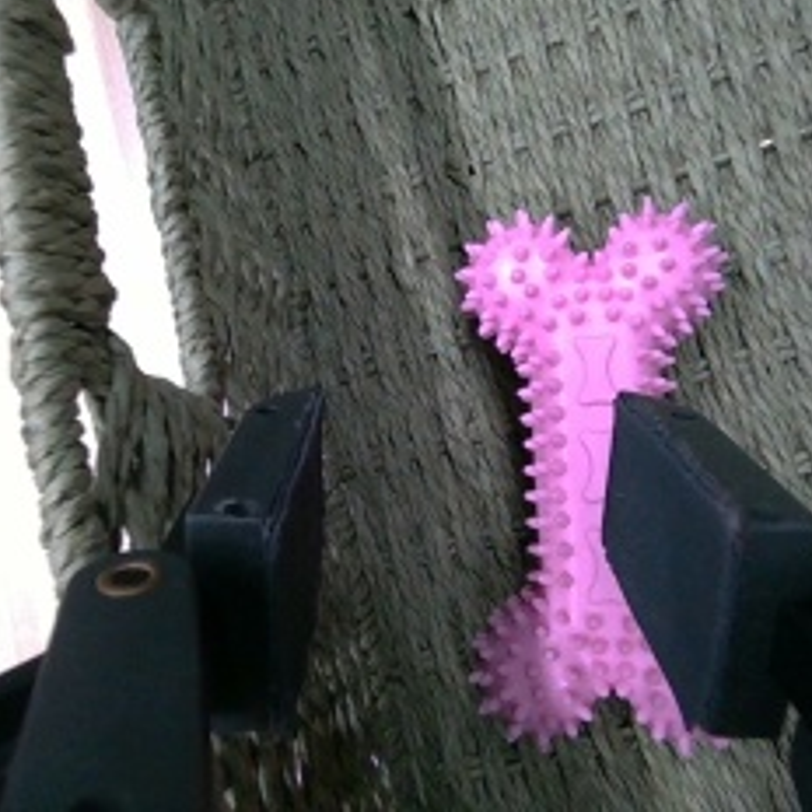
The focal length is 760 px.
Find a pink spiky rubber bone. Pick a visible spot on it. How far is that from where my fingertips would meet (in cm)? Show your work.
Where the fingertips would meet: pixel (451, 436), depth: about 11.2 cm
Pink spiky rubber bone: pixel (586, 313), depth: about 16.5 cm
Forward = object depth - fingertip depth = 16.5 - 11.2 = 5.3 cm
Right of the fingertips: about 3.3 cm
Down from the fingertips: about -2.3 cm
Distance = sqrt(forward^2 + right^2 + down^2) = sqrt(5.3^2 + 3.3^2 + (-2.3)^2) = 6.7 cm
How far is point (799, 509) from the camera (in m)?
0.071
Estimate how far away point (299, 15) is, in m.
0.223
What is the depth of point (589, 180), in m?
0.197
